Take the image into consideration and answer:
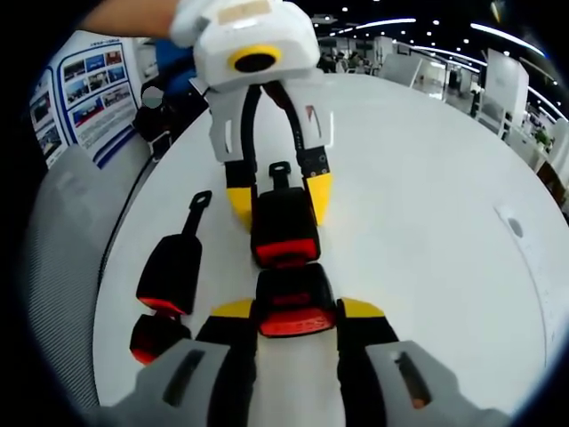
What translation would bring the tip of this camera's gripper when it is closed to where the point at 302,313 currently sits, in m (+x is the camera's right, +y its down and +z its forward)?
(0.003, -0.005, -0.024)

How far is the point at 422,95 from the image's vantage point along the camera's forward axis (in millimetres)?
650

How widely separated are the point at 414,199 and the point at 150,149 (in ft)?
6.691

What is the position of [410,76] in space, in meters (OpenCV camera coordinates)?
(0.807, -0.958, 0.809)

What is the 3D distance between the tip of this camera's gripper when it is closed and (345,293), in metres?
0.037

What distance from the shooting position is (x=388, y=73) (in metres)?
1.003

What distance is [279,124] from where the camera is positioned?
0.371 metres

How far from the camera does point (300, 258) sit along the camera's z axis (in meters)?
0.135

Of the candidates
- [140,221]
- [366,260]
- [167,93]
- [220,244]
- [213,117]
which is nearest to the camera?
[213,117]

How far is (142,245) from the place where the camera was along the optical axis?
0.184 meters

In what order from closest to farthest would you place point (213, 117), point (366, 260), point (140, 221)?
point (213, 117), point (366, 260), point (140, 221)

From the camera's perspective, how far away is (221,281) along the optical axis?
0.147m

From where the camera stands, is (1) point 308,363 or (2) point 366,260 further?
(2) point 366,260

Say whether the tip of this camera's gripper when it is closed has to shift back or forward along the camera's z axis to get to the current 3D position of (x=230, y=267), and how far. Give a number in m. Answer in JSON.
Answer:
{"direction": "forward", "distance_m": 0.030}

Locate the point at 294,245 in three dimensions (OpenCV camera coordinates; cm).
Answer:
(0.2, 2.0, 13.1)

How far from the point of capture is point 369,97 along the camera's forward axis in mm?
514

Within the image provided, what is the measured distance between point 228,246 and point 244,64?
0.494 ft

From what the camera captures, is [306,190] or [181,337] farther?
[306,190]

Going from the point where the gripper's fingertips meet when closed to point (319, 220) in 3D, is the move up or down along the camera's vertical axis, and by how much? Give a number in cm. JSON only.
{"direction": "up", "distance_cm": 6.0}

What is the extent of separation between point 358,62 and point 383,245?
560.9cm

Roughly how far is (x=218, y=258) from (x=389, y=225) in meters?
0.166

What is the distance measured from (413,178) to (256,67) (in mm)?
225

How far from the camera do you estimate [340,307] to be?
99 millimetres

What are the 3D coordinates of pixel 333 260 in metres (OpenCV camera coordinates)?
(0.035, 0.035, 0.150)

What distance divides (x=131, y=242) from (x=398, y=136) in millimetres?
481

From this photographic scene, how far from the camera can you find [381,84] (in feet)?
2.548

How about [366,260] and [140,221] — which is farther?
[140,221]
